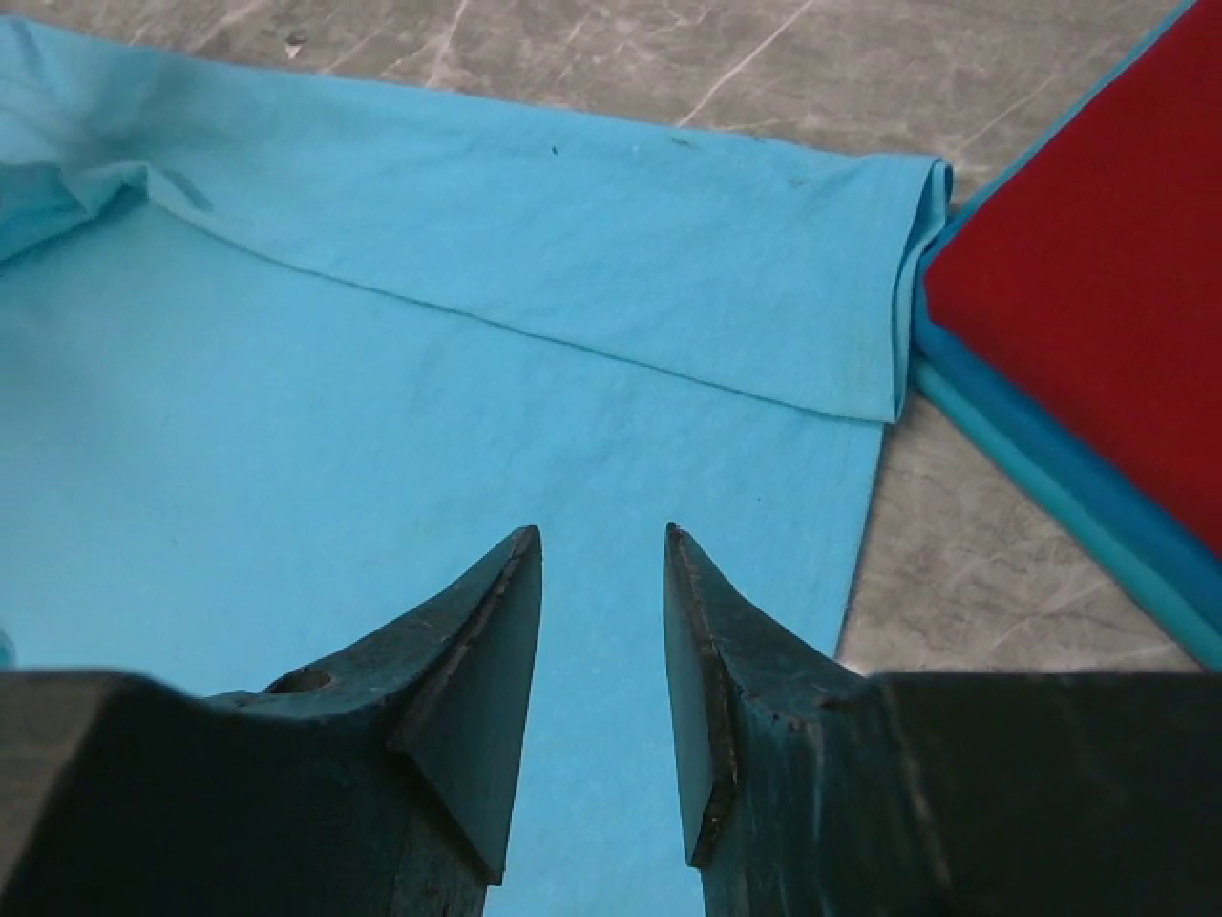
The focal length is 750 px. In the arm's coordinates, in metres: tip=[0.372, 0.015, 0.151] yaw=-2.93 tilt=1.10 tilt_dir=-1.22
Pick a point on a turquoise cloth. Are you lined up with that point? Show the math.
Turquoise cloth: at (337, 333)
Spot straight below the gripper: (709, 579)
Error right in the picture: about -0.169 m
Error up in the picture: about 0.112 m
Picture right, in the arm's axes = (cos(yaw), sin(yaw)) = (cos(-2.93), sin(-2.93)) = (-0.978, -0.210)
Picture up, in the arm's axes = (-sin(yaw), cos(yaw)) = (0.210, -0.978)
Move = error right * picture right + error up * picture up = -0.169 * (-0.978, -0.210) + 0.112 * (0.210, -0.978) = (0.189, -0.074) m
Target = tip + move = (0.372, 0.015) + (0.189, -0.074) = (0.561, -0.059) m
Length of the move = sqrt(0.189^2 + (-0.074)^2) = 0.203 m
Lined up (within 0.02 m)? 0.203 >= 0.02, so no
